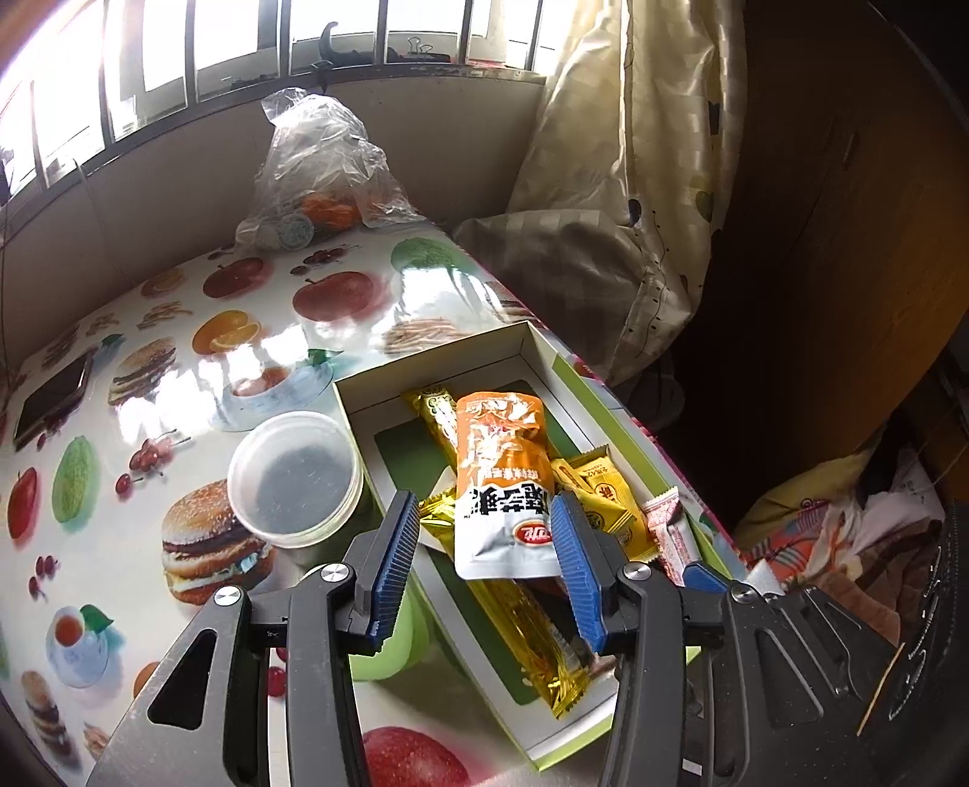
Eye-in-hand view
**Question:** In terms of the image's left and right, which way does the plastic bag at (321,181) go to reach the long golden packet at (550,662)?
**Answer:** right

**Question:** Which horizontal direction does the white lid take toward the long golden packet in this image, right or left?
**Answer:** right

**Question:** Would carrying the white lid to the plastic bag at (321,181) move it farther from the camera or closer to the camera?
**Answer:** farther

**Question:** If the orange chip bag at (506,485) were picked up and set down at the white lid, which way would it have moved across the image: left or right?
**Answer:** left

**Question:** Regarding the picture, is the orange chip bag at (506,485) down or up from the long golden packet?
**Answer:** up

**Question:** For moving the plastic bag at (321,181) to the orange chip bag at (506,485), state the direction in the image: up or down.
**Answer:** down

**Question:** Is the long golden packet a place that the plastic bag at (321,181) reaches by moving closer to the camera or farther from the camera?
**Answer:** closer

